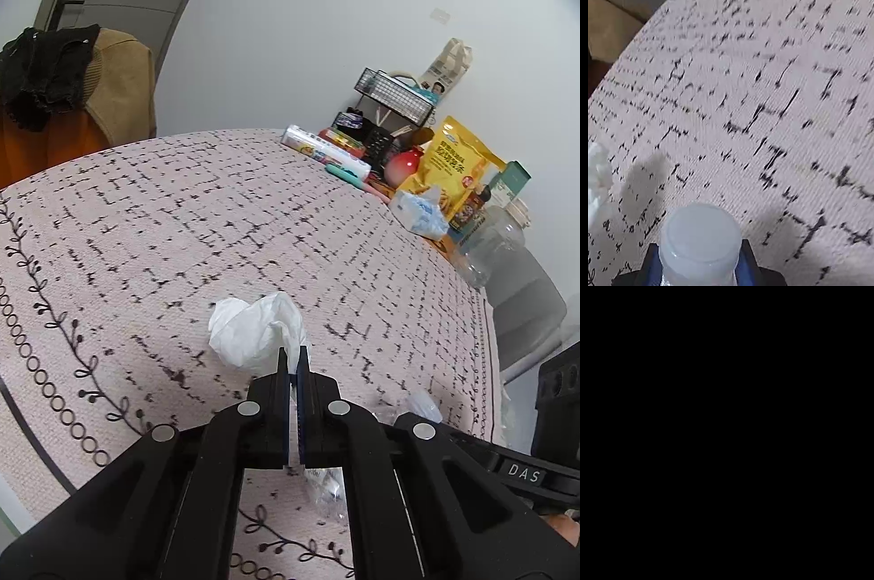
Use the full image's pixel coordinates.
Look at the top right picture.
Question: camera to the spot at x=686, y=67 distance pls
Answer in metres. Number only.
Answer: 0.291

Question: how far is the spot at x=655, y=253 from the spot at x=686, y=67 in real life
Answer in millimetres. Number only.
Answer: 224

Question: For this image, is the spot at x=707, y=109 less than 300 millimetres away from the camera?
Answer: Yep

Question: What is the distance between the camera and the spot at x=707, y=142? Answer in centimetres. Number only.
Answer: 20.9

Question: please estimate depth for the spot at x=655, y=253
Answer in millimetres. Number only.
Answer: 105

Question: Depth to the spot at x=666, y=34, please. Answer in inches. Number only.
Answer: 15.1

